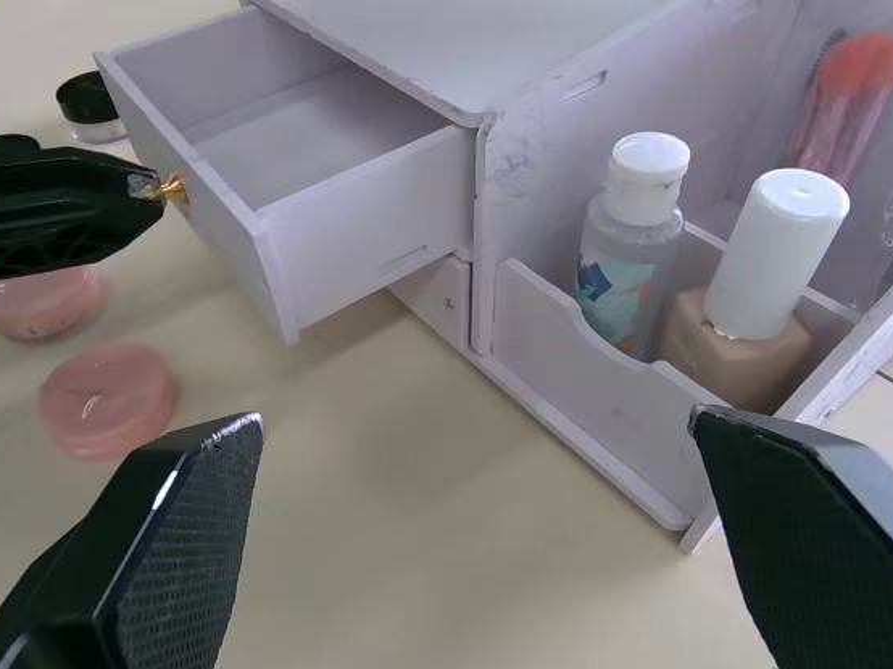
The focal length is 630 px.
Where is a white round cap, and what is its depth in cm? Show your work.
Pixel: (648, 165)
Edge pixels: (630, 225), (658, 132)
Apparent span = √((658 − 630)² + (225 − 132)²) = 97 px
Physical span ≈ 2.9 cm
Depth = focal length × physical span / apparent span = 630 × 2.9 / 97 = 18.8 cm
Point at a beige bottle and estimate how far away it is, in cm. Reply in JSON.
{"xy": [734, 337], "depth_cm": 19.3}
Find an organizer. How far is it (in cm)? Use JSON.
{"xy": [473, 141], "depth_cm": 20.7}
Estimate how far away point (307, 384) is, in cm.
27.9
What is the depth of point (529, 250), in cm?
24.3
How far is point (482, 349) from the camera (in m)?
0.263
